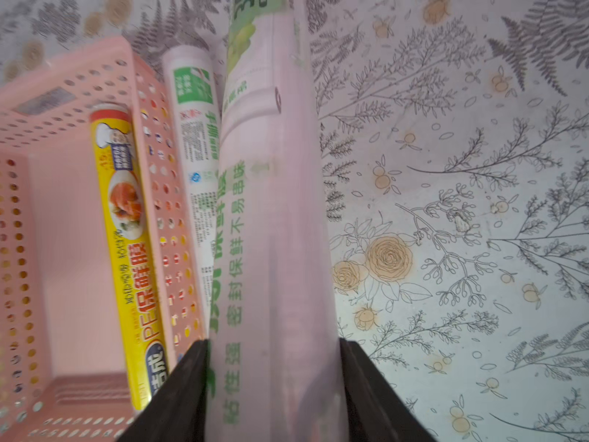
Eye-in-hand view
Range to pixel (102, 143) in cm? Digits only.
23.1
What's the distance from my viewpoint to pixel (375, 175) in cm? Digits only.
24.1
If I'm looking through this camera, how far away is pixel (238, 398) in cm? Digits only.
7.2
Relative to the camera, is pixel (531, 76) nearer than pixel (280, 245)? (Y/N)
N
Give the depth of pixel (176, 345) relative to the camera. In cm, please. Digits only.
18.7
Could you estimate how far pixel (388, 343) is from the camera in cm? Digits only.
23.7
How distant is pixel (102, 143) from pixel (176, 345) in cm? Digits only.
19.7
